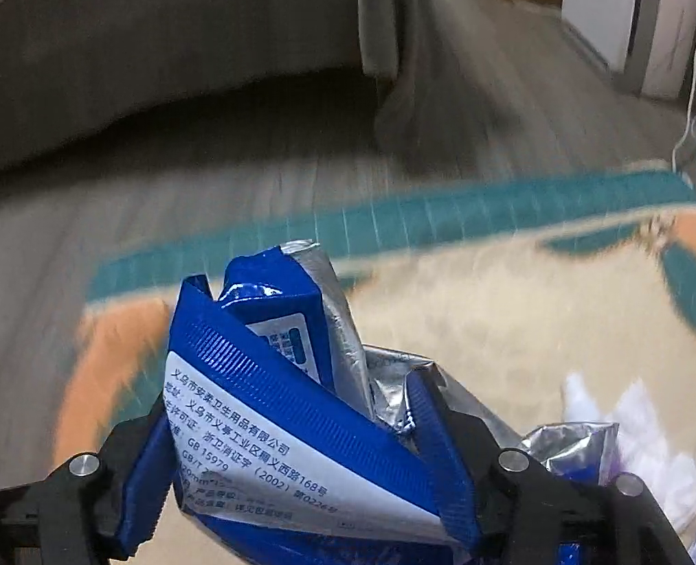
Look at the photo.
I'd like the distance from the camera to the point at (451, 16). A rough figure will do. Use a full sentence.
The z-distance from the camera to the point at (451, 16) is 1.10 m.
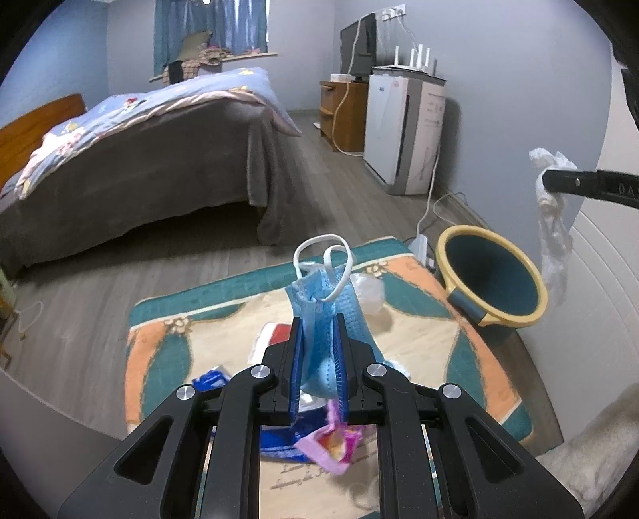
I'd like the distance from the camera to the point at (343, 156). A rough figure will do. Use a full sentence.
The z-distance from the camera to the point at (343, 156) is 1.49 m.
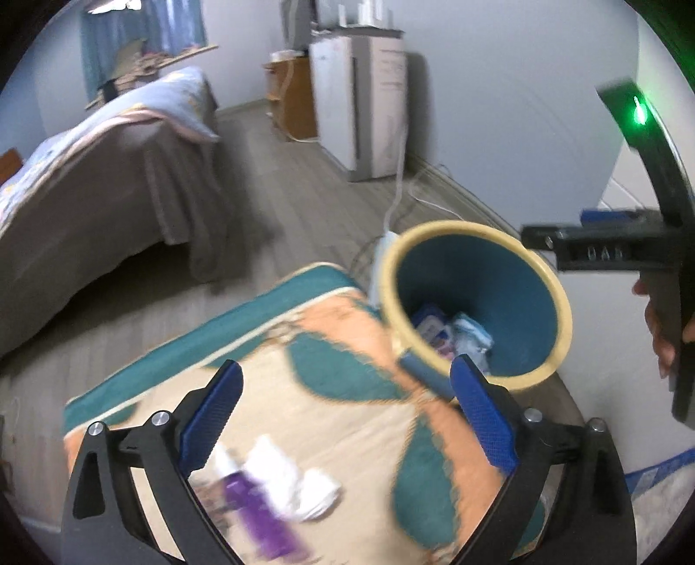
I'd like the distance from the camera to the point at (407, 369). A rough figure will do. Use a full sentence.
The z-distance from the camera to the point at (407, 369) is 0.24 m.
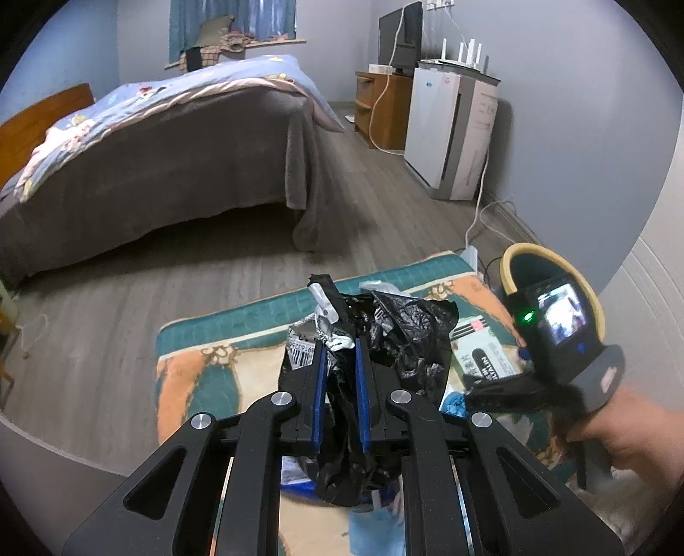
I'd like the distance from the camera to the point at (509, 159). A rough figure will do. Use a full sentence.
The z-distance from the camera to the point at (509, 159) is 0.85 m.
